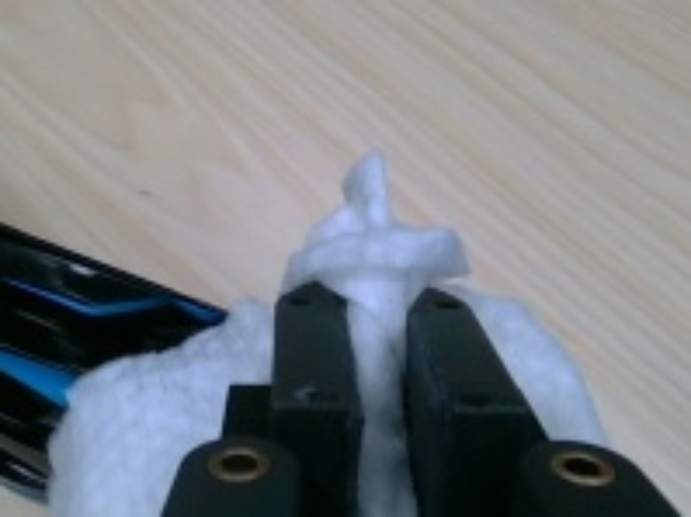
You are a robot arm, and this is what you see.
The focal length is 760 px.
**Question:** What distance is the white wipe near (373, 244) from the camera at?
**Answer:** 10.4 centimetres.

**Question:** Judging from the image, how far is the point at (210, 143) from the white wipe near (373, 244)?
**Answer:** 14.6 centimetres.

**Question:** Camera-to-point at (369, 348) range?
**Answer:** 9.5 centimetres.

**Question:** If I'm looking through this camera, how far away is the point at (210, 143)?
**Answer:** 23.8 centimetres.

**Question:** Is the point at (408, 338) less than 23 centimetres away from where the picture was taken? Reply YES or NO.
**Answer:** YES.

